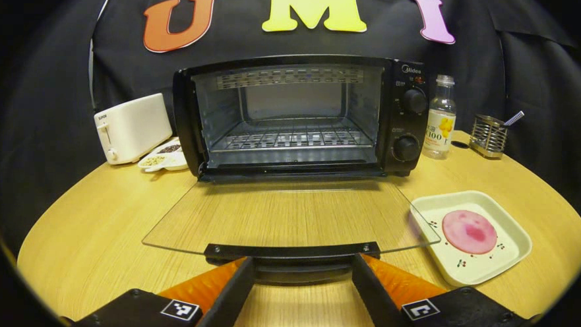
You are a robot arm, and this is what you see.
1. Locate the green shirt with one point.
I can't find the green shirt in this picture.
2. Has the door handle got more than 3 inches of space between it and the camera? Reply YES or NO.
YES
